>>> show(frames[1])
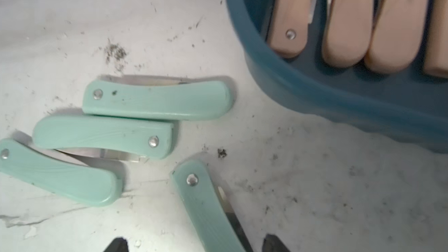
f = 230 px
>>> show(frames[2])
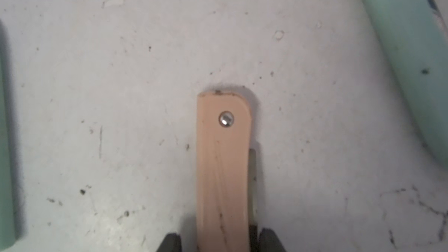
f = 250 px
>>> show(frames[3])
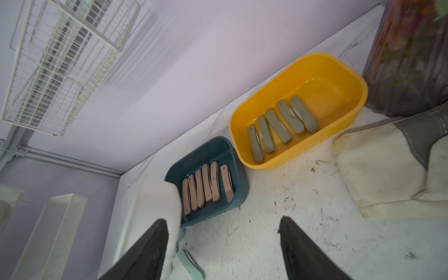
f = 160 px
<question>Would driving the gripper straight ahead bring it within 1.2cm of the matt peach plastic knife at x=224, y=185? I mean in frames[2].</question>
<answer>No</answer>
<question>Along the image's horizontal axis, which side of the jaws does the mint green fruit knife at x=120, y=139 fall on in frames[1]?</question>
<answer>left</answer>
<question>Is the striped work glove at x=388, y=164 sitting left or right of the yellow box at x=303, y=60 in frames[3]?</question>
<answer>right</answer>
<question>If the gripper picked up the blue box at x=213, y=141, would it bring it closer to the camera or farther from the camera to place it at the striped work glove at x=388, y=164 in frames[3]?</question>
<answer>closer</answer>
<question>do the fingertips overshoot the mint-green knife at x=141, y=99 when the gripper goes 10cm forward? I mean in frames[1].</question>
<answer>Yes</answer>
